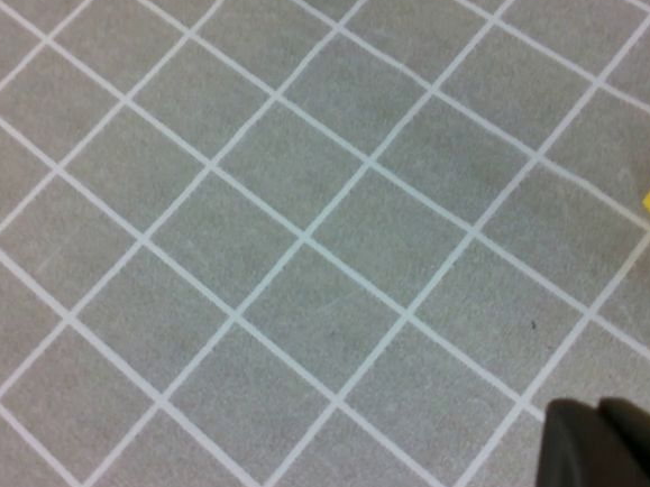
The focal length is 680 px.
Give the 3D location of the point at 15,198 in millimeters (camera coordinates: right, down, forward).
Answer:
(-122, -18, 271)

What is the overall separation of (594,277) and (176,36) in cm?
19.1

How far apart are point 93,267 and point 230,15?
0.393 ft

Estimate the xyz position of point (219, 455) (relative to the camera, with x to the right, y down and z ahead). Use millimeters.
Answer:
(-36, 72, 231)

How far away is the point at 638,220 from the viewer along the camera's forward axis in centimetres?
24.4

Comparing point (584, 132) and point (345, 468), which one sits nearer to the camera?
point (345, 468)

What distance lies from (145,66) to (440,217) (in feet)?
0.450

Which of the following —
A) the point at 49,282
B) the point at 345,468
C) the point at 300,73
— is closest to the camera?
the point at 345,468

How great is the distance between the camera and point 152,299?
0.252 meters

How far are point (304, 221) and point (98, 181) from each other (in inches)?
3.33

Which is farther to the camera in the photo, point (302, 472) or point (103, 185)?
point (103, 185)

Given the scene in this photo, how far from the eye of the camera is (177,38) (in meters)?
0.289

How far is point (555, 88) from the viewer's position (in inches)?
10.44

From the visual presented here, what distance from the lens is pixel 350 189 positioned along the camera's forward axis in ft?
0.849

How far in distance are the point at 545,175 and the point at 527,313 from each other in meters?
0.053

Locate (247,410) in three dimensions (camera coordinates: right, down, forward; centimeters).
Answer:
(-2.7, 5.8, 23.5)

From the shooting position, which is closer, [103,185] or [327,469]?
[327,469]

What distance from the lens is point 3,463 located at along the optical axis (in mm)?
236

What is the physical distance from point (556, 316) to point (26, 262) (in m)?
0.196

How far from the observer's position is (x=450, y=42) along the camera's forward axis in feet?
0.907

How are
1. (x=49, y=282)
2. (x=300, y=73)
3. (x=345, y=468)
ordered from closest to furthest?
(x=345, y=468)
(x=49, y=282)
(x=300, y=73)

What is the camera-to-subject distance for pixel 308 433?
0.230m

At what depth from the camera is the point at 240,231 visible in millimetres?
257
